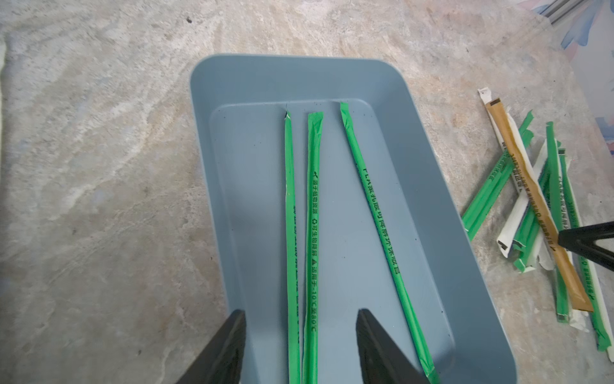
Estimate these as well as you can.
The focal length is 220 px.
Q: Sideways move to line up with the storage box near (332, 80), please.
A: 2.6 cm right
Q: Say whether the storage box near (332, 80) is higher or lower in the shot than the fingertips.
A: higher
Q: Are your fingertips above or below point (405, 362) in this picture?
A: above
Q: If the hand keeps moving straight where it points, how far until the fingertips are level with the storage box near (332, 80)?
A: 15.2 cm
